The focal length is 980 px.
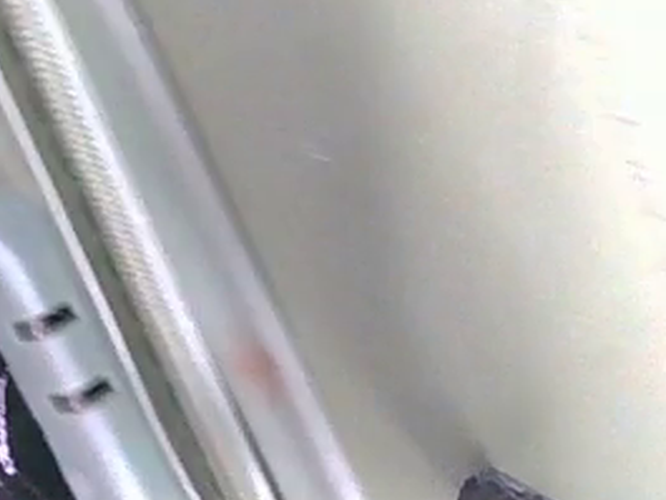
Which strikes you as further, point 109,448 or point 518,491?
point 109,448

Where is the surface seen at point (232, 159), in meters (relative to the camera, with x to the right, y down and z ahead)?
(-0.016, -0.014, 0.151)

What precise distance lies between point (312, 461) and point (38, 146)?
71mm

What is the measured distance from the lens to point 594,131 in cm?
12.4

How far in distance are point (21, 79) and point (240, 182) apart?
40 millimetres

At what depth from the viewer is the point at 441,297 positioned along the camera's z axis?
142mm

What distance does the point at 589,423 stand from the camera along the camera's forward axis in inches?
5.47

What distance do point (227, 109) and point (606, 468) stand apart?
75 mm

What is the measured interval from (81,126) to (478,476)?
0.081 metres

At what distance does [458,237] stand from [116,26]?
0.201 ft

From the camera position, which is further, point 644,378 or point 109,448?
point 109,448

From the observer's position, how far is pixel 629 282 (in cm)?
12.8

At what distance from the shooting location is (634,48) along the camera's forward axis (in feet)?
0.399

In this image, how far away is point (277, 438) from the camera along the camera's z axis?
17.0cm

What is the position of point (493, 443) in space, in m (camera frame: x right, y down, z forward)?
(0.024, 0.029, 0.149)

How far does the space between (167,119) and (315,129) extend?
2.8cm

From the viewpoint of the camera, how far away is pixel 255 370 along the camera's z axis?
167mm

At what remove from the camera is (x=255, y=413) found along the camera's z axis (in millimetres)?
169

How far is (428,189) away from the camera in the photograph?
13.5 cm

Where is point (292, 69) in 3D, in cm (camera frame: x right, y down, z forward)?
(-0.6, -2.4, 13.8)
